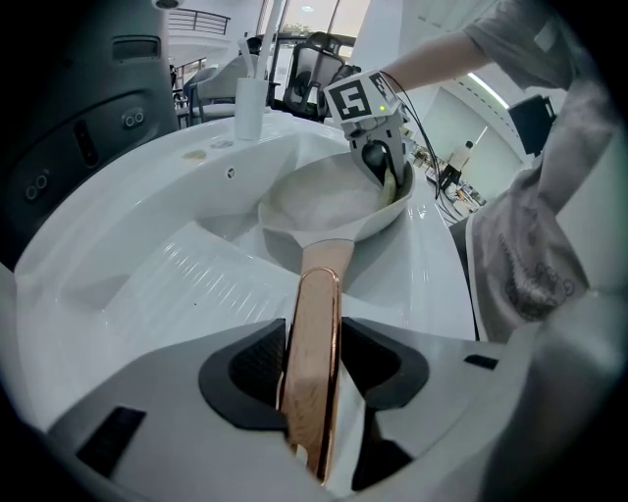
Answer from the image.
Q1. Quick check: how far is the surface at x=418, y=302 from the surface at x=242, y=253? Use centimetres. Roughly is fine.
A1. 18

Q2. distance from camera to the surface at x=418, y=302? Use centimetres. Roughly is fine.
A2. 12

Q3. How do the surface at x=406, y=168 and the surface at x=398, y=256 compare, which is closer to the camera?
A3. surface at x=398, y=256

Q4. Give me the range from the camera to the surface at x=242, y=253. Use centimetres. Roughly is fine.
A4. 15

